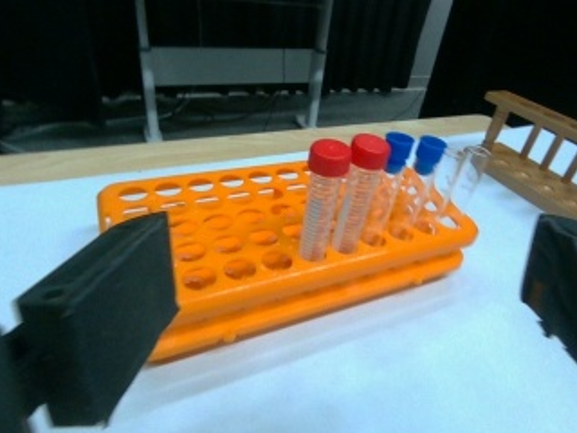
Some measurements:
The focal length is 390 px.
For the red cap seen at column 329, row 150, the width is 21 mm.
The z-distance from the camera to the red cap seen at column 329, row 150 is 197 mm.
